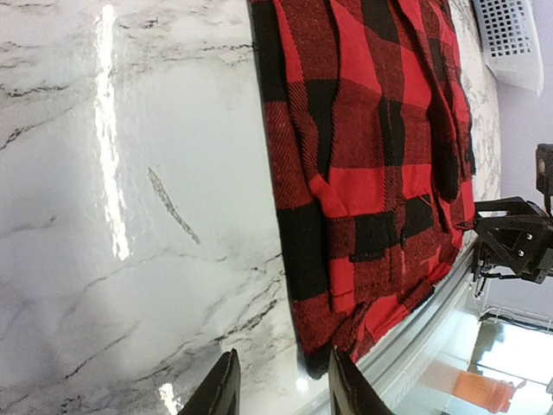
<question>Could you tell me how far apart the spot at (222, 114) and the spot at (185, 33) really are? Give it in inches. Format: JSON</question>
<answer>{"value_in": 1.2}</answer>
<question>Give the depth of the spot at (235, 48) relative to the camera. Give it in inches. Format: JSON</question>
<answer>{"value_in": 3.5}</answer>
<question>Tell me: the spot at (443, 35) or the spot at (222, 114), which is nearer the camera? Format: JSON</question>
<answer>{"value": "spot at (222, 114)"}</answer>
